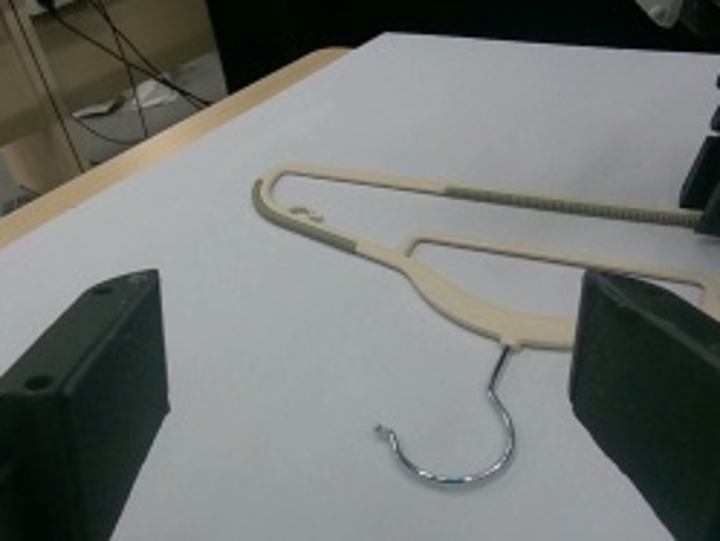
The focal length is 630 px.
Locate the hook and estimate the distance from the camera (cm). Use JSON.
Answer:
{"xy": [455, 478], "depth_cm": 23.4}

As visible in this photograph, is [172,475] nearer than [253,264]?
Yes

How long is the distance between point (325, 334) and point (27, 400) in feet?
0.803

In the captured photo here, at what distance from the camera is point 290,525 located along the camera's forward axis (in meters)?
0.227

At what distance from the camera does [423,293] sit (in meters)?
0.322

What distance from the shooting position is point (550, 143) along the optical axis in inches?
17.11

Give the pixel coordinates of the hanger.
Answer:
(455, 258)

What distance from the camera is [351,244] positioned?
364 mm

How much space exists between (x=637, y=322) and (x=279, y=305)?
10.06 inches

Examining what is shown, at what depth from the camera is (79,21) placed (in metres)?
1.582

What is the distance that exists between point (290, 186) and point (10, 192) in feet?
6.465

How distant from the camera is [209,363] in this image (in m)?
0.302

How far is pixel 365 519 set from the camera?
0.225 meters

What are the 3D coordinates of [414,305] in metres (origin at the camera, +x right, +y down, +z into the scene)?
(0.027, 0.017, 0.317)

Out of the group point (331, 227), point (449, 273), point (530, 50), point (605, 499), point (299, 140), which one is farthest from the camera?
point (530, 50)

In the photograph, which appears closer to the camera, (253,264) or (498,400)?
(498,400)

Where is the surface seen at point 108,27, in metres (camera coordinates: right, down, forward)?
(-0.677, -0.654, 1.637)

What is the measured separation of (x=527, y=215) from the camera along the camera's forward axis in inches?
14.51

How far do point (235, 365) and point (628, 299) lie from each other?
9.07 inches
